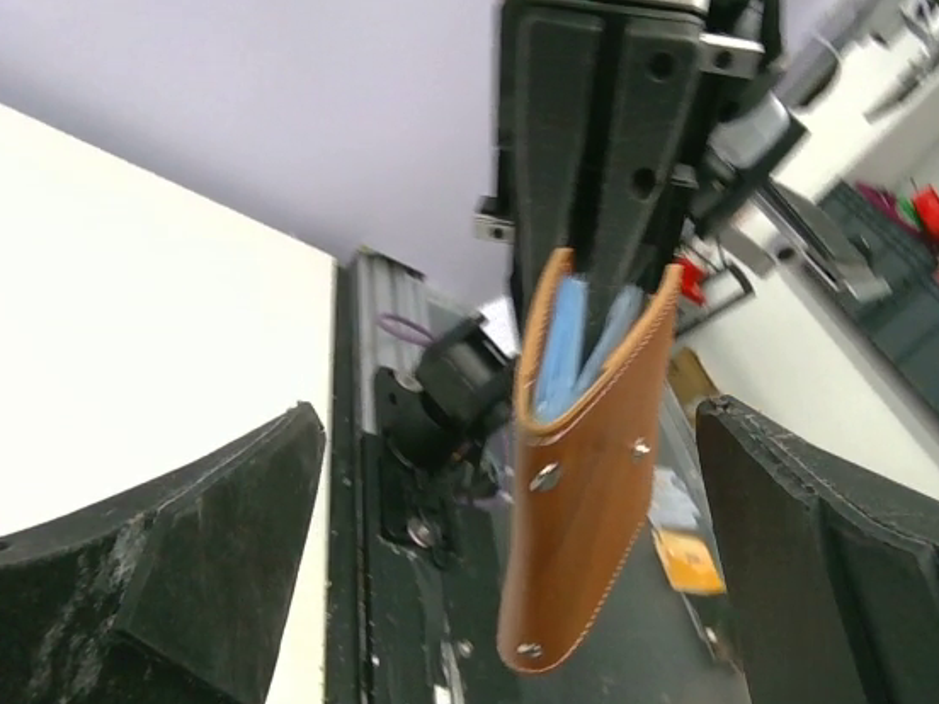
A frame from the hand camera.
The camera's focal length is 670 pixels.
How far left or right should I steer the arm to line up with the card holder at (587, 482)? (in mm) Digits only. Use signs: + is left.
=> -17
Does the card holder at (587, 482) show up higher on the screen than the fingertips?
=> no
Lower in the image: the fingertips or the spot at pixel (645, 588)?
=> the spot at pixel (645, 588)
